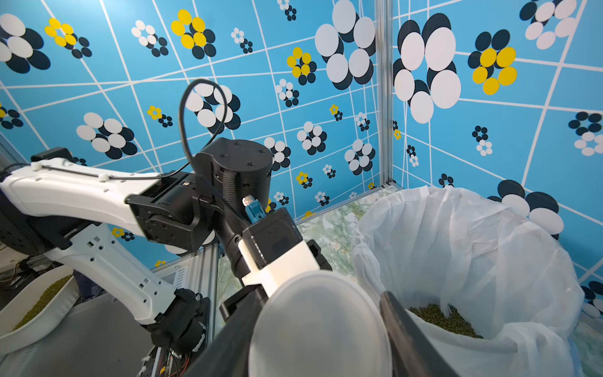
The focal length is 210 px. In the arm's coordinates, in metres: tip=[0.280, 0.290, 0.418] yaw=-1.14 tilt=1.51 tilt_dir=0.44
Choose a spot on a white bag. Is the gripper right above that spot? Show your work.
White bag: at (444, 246)
Going straight down, the gripper lands at: (314, 304)
Gap right in the picture: about 0.209 m
Gap up in the picture: about 0.227 m
Picture right, in the arm's axes = (cos(yaw), sin(yaw)) = (cos(-1.14), sin(-1.14)) = (0.418, -0.909)
Picture up, in the arm's axes = (-sin(yaw), cos(yaw)) = (0.909, 0.418)
Move = gap right * picture right + gap up * picture up = 0.209 * (0.418, -0.909) + 0.227 * (0.909, 0.418) = (0.294, -0.095) m
New position = tip + move = (0.280, 0.290) + (0.294, -0.095) = (0.574, 0.195) m
Distance to move = sqrt(0.294^2 + (-0.095)^2) = 0.309 m
Lined up (within 0.02 m)? 0.309 >= 0.02, so no
